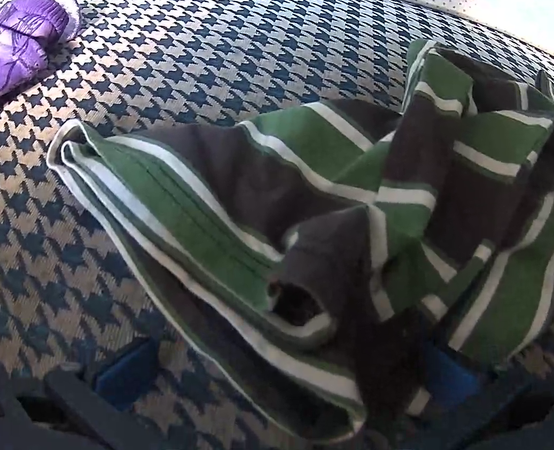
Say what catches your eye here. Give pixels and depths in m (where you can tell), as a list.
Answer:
- blue-and-tan houndstooth blanket (182, 43): 0.293 m
- striped shirt (385, 203)

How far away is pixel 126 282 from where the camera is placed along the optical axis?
16.5 centimetres

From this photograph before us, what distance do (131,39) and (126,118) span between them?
0.110 metres

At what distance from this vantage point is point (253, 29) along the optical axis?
311 mm

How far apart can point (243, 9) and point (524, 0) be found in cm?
36.2

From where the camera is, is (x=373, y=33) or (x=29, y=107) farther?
(x=373, y=33)

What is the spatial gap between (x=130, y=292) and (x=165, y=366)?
0.123 feet

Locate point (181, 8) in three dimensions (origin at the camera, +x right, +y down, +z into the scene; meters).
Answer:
(-0.090, -0.205, 0.330)

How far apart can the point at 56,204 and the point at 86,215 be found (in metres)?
0.021

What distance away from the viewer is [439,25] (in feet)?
1.201

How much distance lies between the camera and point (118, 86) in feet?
0.837

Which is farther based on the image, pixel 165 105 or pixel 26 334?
pixel 165 105

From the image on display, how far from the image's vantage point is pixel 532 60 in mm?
361

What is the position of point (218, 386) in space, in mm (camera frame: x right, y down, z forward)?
(-22, 61, 142)

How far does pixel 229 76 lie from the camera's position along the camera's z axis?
0.888 feet

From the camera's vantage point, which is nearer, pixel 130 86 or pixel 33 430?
pixel 33 430

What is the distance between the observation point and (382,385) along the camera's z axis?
13.6 centimetres

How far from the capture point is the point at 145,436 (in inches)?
2.50
